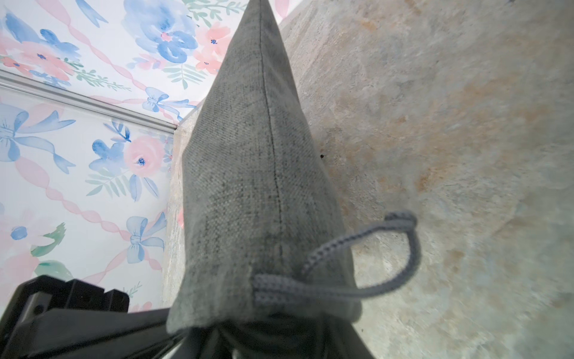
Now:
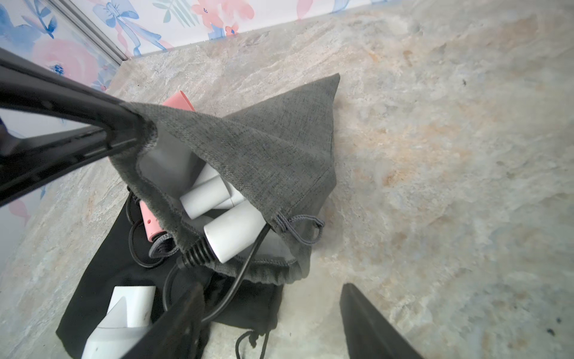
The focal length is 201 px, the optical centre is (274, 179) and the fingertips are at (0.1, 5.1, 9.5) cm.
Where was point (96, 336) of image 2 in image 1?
out of view
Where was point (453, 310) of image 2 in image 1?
[560, 355]
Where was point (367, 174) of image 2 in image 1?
[394, 181]
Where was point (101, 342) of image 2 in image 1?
out of view
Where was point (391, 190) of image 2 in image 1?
[429, 195]
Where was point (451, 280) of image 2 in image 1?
[548, 311]
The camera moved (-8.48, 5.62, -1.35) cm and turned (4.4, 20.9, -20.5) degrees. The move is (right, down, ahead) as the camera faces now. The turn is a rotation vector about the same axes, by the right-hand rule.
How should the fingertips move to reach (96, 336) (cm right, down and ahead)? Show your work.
Match in image 1: out of view, so can't triangulate
Estimated depth ≈ 21.1 cm
Right of the camera ≈ -18.7 cm
Down from the camera ≈ 15.4 cm
From the fingertips = (right, down, depth) - fingertips = (-18.7, 15.4, 21.1) - (0.1, 5.1, 9.5) = (-18.8, 10.3, 11.6) cm
Between the fingers? no
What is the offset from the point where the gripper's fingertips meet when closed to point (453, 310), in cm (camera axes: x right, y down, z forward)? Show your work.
Match in image 1: (560, 355)
Lens distortion: small, but non-square pixels can throw off triangulation
Estimated depth ≈ 18.5 cm
Right of the camera ≈ 16.5 cm
Down from the camera ≈ 11.2 cm
From the fingertips = (right, down, depth) - fingertips = (16.5, 11.2, 18.5) - (0.1, 5.1, 9.5) = (16.4, 6.1, 9.0) cm
Between the fingers? no
